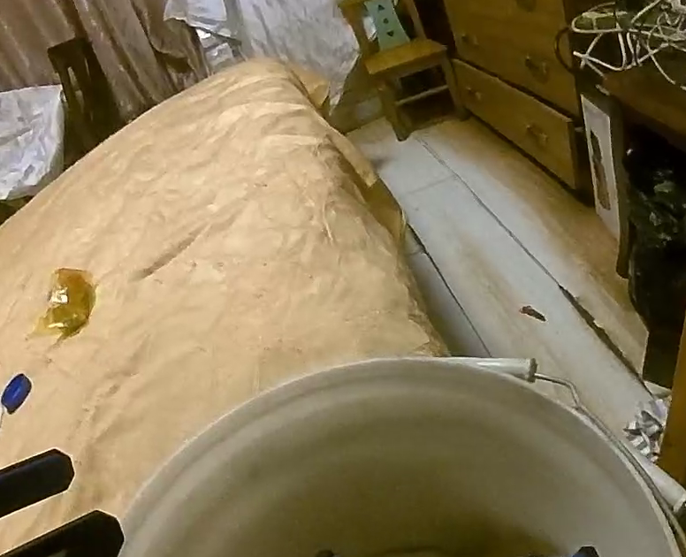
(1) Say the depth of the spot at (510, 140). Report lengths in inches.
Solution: 58.4 inches
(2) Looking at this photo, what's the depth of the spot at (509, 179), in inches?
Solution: 56.3 inches
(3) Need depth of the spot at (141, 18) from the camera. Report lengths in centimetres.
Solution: 224.8 centimetres
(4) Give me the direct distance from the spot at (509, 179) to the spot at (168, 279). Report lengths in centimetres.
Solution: 116.3 centimetres
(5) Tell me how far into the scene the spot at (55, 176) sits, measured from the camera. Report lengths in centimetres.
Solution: 199.9 centimetres
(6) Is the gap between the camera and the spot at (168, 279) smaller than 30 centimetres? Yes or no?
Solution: no
